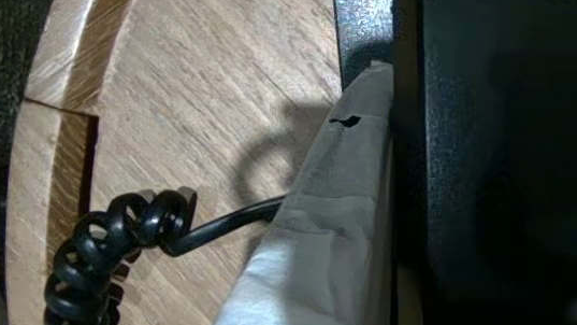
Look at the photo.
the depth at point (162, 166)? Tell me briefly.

The distance from the camera to point (162, 166) is 213 millimeters.

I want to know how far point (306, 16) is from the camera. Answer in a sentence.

In this image, the depth of point (306, 16) is roughly 204 millimeters.

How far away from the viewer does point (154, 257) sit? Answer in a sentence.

From the look of it, point (154, 257) is 211 millimeters from the camera.

